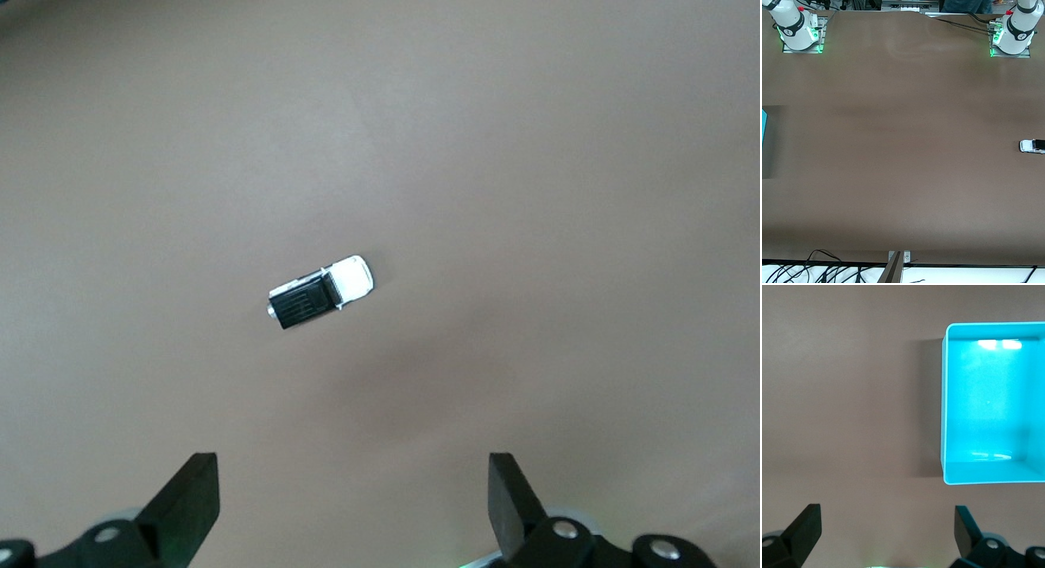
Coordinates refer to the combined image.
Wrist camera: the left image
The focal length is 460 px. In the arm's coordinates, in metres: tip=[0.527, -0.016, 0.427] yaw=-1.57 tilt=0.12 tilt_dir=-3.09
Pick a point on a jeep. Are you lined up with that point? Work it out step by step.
Jeep: at (320, 292)
Going straight down, the gripper lands at: (373, 269)
Gap right in the picture ≈ -0.063 m
Gap up in the picture ≈ -0.020 m
Picture right, in the arm's axes = (cos(yaw), sin(yaw)) = (cos(-1.57), sin(-1.57)) = (0.001, -1.000)
Picture up, in the arm's axes = (-sin(yaw), cos(yaw)) = (1.000, 0.001)
Move = gap right × picture right + gap up × picture up = -0.063 × (0.001, -1.000) + (-0.020) × (1.000, 0.001) = (-0.020, 0.063) m
Goal = tip + move = (0.527, -0.016) + (-0.020, 0.063) = (0.507, 0.047) m
Distance to move = √((-0.020)² + 0.063²) = 0.066 m
Lined up (within 0.02 m)? 0.066 ≥ 0.02, so no
